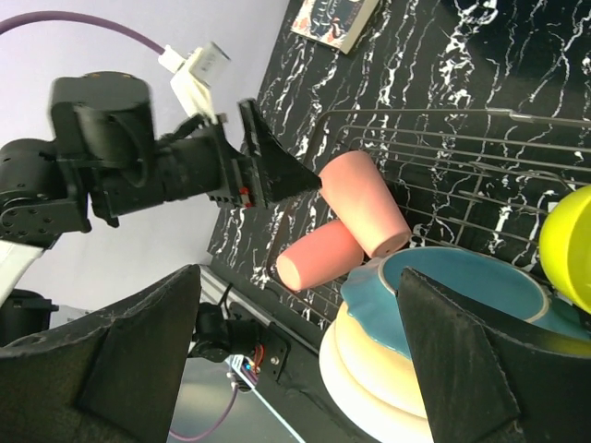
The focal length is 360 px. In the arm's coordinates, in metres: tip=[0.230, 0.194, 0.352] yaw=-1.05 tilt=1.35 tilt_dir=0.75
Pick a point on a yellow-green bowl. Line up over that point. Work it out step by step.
Yellow-green bowl: pixel (565, 235)
Going straight down, the gripper lands at: (537, 327)
Offset right in the image ~ 0.063 m
Offset up in the image ~ 0.053 m
Image right, in the arm's axes = (cos(yaw), sin(yaw)) = (cos(-1.05), sin(-1.05)) = (0.498, -0.867)
Image up, in the arm's axes = (-sin(yaw), cos(yaw)) = (0.867, 0.498)
Move = offset right * image right + offset up * image up = 0.063 * (0.498, -0.867) + 0.053 * (0.867, 0.498) = (0.077, -0.028) m
Target = tip + move = (0.230, 0.194) + (0.077, -0.028) = (0.307, 0.166) m
Length of the move = sqrt(0.077**2 + (-0.028)**2) = 0.082 m
Lined up to begin with (within 0.02 m)? 0.082 >= 0.02, so no
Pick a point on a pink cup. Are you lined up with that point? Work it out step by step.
Pink cup: pixel (354, 189)
Going straight down, the gripper lands at: (537, 327)
Offset right in the image ~ -0.141 m
Offset up in the image ~ 0.176 m
Image right, in the arm's axes = (cos(yaw), sin(yaw)) = (cos(-1.05), sin(-1.05)) = (0.498, -0.867)
Image up, in the arm's axes = (-sin(yaw), cos(yaw)) = (0.867, 0.498)
Move = offset right * image right + offset up * image up = -0.141 * (0.498, -0.867) + 0.176 * (0.867, 0.498) = (0.082, 0.210) m
Target = tip + move = (0.230, 0.194) + (0.082, 0.210) = (0.312, 0.404) m
Length of the move = sqrt(0.082**2 + 0.210**2) = 0.225 m
Lined up (within 0.02 m)? 0.225 >= 0.02, so no
